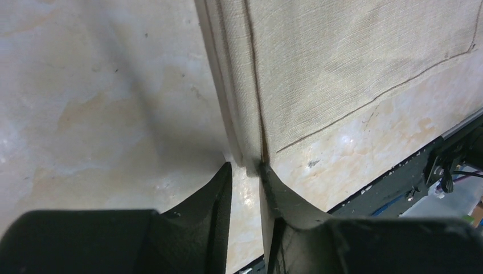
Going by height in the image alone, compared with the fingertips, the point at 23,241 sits lower.
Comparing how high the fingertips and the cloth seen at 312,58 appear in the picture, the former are lower.
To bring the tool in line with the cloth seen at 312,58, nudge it right.
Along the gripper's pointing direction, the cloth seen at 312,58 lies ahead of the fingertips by 1.8 inches.
